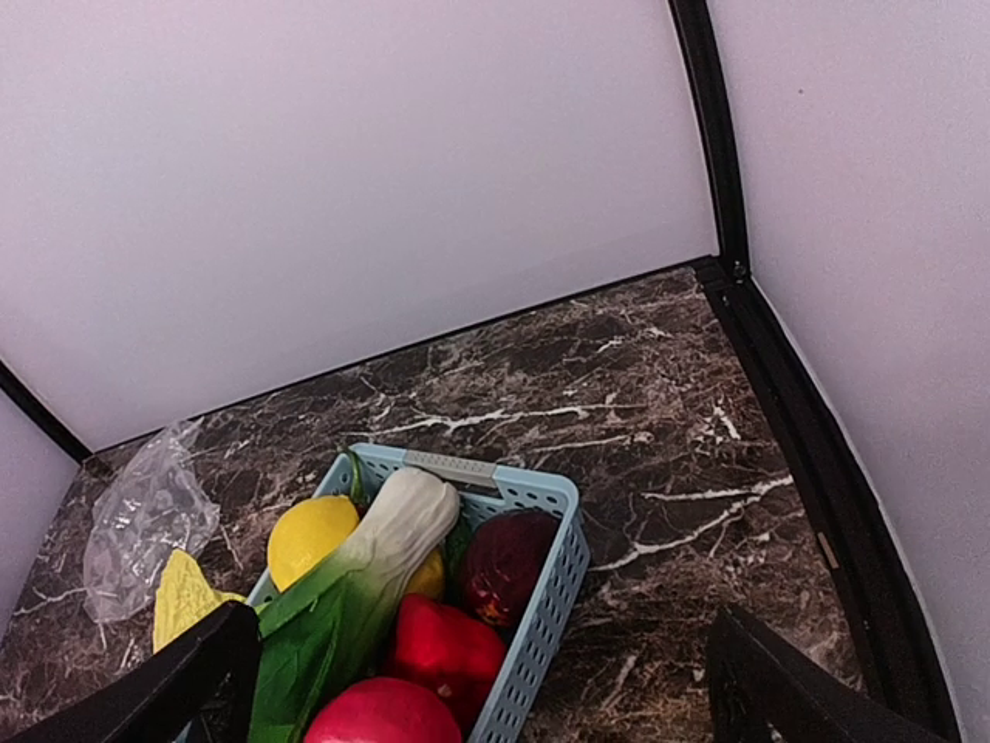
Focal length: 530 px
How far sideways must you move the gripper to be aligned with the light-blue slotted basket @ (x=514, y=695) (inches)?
Right by 0.7 inches

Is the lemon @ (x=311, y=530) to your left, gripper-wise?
Yes

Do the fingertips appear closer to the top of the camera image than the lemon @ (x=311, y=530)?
No

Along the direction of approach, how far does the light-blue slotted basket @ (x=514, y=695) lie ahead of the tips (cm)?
9.9 centimeters

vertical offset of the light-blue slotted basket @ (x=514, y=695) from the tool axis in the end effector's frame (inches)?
Down by 7.7 inches

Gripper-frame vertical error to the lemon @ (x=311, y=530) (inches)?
Down by 6.1 inches

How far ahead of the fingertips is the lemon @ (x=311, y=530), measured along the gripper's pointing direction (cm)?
19.6 centimeters

